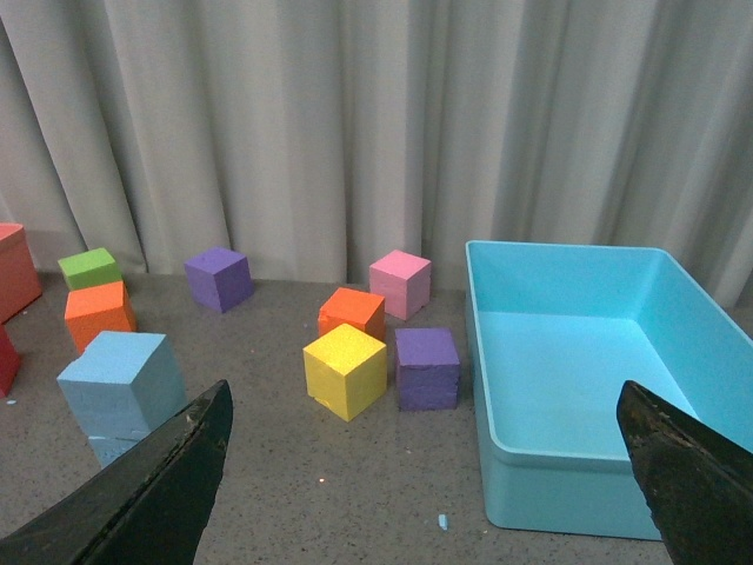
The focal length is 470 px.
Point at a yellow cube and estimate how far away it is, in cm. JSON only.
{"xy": [346, 361], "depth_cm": 44.6}
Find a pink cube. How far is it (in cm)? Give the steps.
Position in the image: (401, 276)
Endpoints: (400, 251), (400, 318)
Size in pixels = 318 − 251 = 67 px
Real size ≈ 9.2 cm
Depth = focal length × real size ÷ size in pixels = 470 × 9.2 ÷ 67 = 64.5 cm
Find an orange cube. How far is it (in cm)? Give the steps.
Position in the image: (351, 306)
Endpoints: (320, 310), (384, 315)
Size in pixels = √((384 − 320)² + (315 − 310)²) = 64 px
Real size ≈ 7.4 cm
Depth = focal length × real size ÷ size in pixels = 470 × 7.4 ÷ 64 = 54.3 cm
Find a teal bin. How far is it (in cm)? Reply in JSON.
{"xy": [568, 320], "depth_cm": 61.4}
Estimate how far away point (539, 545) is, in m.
0.355
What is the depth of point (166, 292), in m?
0.677
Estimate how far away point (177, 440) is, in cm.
7.8
